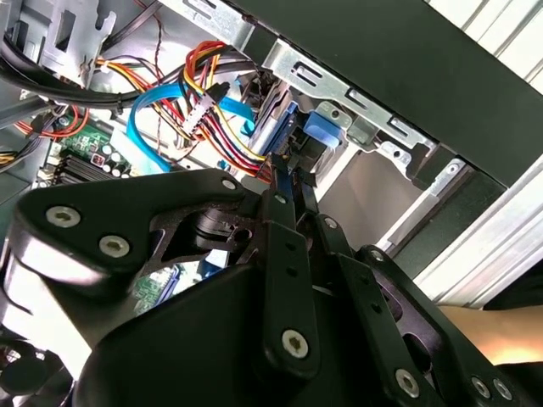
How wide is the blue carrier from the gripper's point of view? Around 10 millimeters across.
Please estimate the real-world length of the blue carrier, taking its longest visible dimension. My estimate is 18 millimeters.
